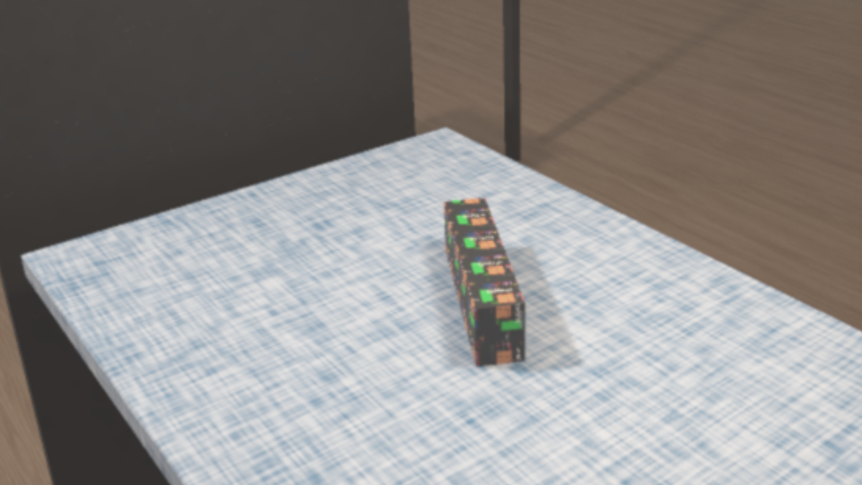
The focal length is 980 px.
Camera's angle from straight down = 61 degrees
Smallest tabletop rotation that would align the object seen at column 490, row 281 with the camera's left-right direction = 83 degrees
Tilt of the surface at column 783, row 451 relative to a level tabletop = 0 degrees
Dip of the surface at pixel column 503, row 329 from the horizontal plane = 90 degrees
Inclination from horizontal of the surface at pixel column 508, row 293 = 0 degrees
